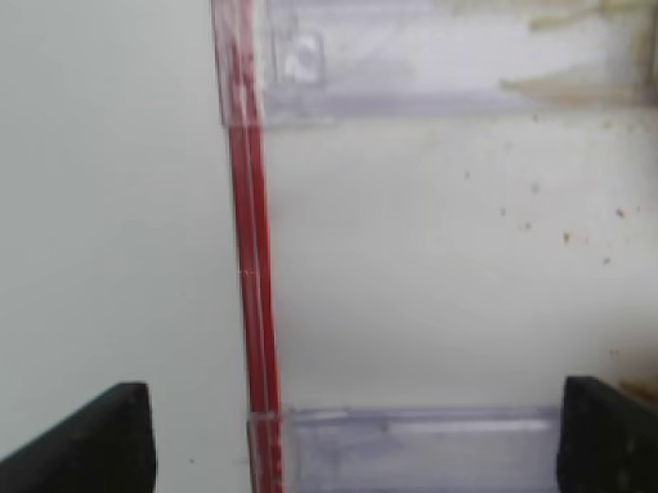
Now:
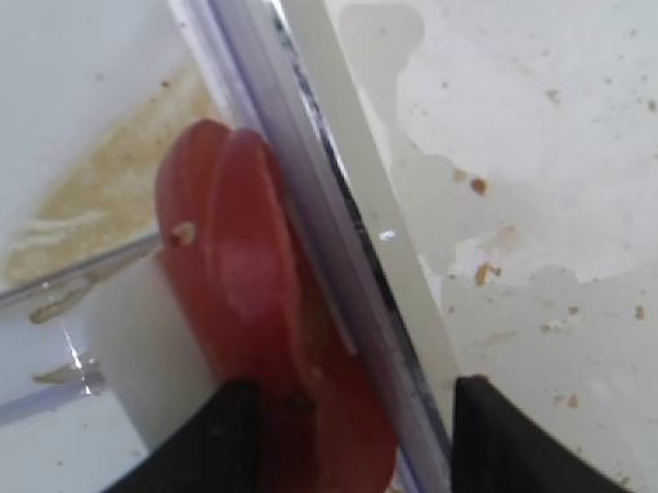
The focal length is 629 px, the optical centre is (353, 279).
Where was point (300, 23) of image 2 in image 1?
out of view
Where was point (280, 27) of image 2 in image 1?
out of view
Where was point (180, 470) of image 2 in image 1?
on the gripper
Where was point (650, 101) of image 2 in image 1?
out of view
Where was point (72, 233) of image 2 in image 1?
out of view
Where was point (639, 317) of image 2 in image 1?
out of view
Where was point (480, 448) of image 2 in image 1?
on the gripper
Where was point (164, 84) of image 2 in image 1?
out of view
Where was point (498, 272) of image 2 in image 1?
out of view
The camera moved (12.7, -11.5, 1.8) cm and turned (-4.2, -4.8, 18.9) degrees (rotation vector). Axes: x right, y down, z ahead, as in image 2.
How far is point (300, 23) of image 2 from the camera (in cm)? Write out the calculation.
Same point in image 1: out of view, so can't triangulate
Depth by eye ≈ 14.5 cm
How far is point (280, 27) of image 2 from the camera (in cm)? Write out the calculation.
Same point in image 1: out of view, so can't triangulate
Depth by eye ≈ 14.6 cm
